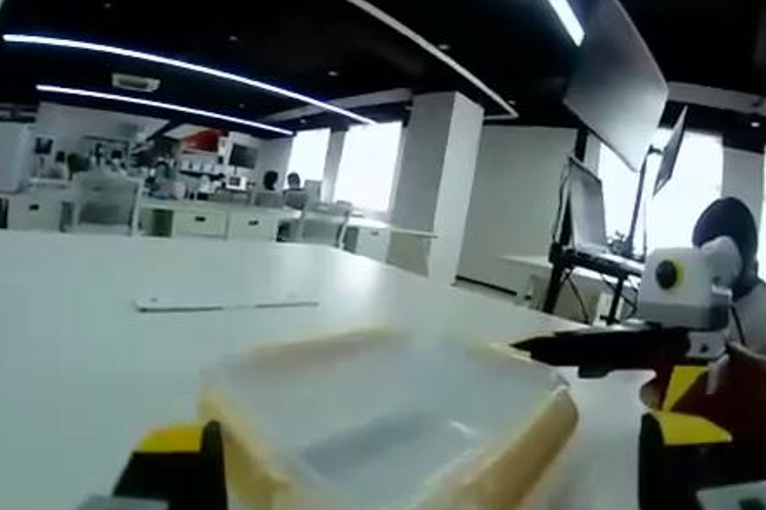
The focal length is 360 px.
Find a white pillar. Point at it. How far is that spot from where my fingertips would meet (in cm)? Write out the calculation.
Where the fingertips would meet: at (419, 395), depth ≈ 12.4 cm
White pillar: at (445, 125), depth ≈ 462.9 cm
Forward = object depth − fingertip depth = 462.9 − 12.4 = 450.5 cm
Right of the fingertips ≈ 24.9 cm
Down from the fingertips ≈ -177.7 cm
Total distance = √(forward² + right² + down²) = √(450.5² + 24.9² + (-177.7)²) = 484.9 cm
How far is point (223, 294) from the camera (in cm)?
50.9
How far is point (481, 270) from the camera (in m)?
5.365
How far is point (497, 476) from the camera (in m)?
0.122
